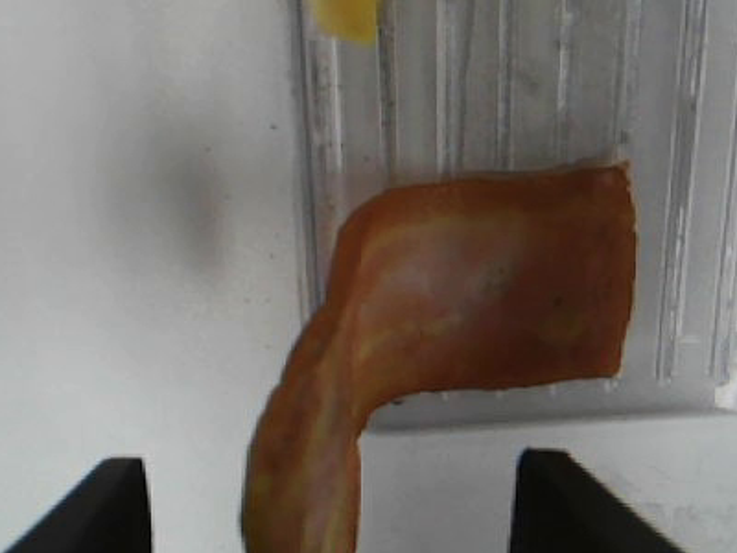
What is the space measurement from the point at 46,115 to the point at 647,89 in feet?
0.355

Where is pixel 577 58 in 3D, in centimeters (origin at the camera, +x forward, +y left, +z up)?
(16.5, -3.7, 3.9)

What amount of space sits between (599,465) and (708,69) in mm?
82

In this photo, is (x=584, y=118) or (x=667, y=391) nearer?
(x=584, y=118)

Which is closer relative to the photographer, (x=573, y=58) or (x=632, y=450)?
(x=573, y=58)

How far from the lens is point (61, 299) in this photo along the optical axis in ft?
0.565

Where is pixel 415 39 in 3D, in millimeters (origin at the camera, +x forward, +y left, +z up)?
(162, -8, 42)

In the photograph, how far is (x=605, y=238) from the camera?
17.1cm

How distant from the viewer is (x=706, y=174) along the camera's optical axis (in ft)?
0.573

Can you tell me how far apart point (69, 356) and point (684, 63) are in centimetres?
12.8

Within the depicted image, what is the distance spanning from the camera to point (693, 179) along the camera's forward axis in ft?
0.573

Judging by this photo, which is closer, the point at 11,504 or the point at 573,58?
the point at 573,58

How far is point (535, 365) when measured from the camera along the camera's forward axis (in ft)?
0.589

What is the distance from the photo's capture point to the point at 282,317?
0.582 ft

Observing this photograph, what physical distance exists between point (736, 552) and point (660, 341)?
55 mm

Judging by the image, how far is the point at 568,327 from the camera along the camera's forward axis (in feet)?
0.580

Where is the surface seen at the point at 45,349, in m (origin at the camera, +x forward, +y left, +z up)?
(0.175, 0.063, -0.014)

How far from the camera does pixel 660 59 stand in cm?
16.7

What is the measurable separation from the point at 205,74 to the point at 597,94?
71 mm

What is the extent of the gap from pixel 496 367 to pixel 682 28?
0.070 meters

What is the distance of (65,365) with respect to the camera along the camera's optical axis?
0.177 meters
